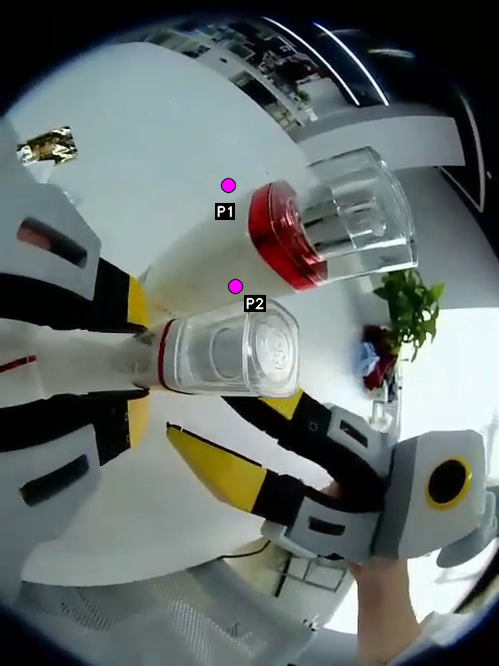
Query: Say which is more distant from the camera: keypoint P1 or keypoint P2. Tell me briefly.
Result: Probably keypoint P1.
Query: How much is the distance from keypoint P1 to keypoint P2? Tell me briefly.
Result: About 25.6 centimeters apart.
